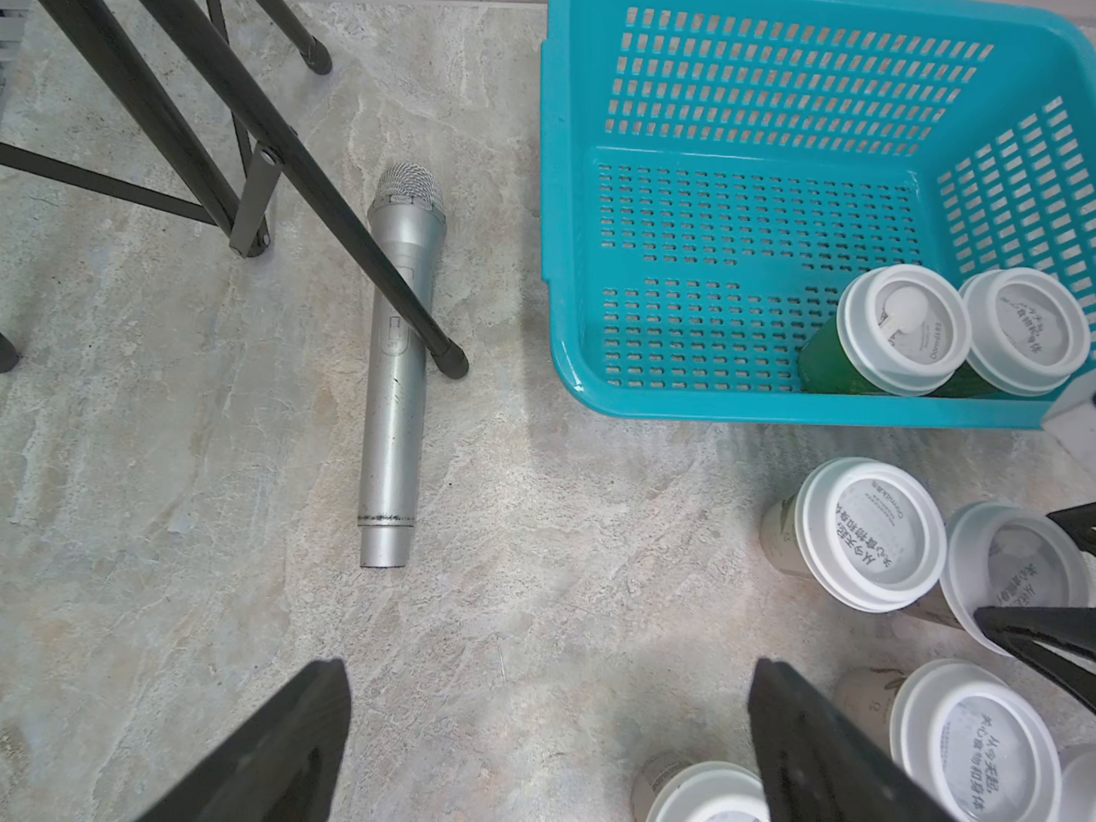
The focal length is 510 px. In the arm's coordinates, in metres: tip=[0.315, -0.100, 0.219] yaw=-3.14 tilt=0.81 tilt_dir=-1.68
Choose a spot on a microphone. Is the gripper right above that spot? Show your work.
Microphone: pixel (392, 356)
Going straight down, the gripper lands at: (511, 607)
Error right in the image ≈ -0.073 m
Error up in the image ≈ 0.129 m
Image right, in the arm's axes = (cos(yaw), sin(yaw)) = (cos(-3.14), sin(-3.14)) = (-1.000, -0.002)
Image up, in the arm's axes = (-sin(yaw), cos(yaw)) = (0.002, -1.000)
Move = error right × image right + error up × image up = -0.073 × (-1.000, -0.002) + 0.129 × (0.002, -1.000) = (0.073, -0.129) m
Goal = tip + move = (0.315, -0.100) + (0.073, -0.129) = (0.388, -0.229) m
Length of the move = √(0.073² + (-0.129)²) = 0.148 m
Lined up (within 0.02 m)? 0.148 ≥ 0.02, so no
